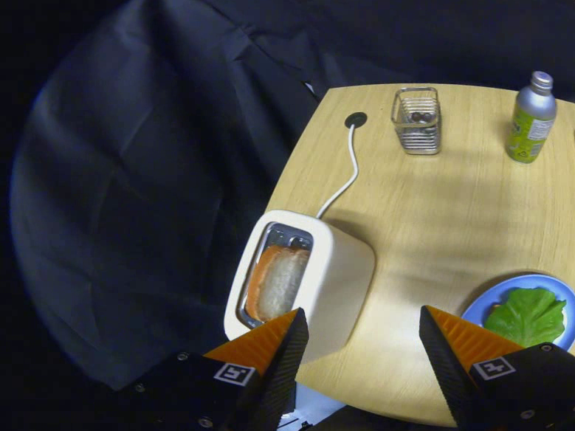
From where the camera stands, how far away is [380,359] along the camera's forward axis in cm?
29.9

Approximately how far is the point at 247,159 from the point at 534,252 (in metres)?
0.942

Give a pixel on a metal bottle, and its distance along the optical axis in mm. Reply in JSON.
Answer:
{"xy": [532, 117], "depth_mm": 157}

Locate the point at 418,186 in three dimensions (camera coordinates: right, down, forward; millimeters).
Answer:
(221, -59, 365)

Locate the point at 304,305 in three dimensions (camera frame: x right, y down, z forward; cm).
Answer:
(1.3, 10.5, 23.5)

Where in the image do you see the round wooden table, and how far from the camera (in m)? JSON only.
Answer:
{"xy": [457, 218], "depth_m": 0.304}

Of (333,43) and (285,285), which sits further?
(333,43)

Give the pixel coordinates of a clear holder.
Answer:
(415, 119)

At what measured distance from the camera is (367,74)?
69.8 centimetres

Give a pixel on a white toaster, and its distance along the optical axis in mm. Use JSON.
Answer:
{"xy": [339, 277], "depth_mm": 265}

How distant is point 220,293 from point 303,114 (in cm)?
85.4

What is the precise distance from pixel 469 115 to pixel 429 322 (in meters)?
0.471

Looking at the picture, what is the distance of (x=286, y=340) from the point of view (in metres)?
0.107

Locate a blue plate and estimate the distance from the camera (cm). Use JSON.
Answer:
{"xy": [503, 291], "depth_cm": 20.7}

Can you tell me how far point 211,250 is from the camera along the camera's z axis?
81.5 cm

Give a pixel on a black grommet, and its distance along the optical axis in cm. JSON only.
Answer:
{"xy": [356, 119], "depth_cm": 51.5}

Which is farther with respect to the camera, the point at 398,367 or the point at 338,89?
the point at 338,89

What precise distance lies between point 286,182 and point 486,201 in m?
0.428

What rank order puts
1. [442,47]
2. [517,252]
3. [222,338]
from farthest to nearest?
1. [222,338]
2. [442,47]
3. [517,252]

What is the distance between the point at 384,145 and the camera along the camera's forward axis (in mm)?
440

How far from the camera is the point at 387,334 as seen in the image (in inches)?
12.18

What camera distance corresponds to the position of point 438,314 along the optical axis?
0.104 metres

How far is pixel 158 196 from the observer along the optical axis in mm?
670
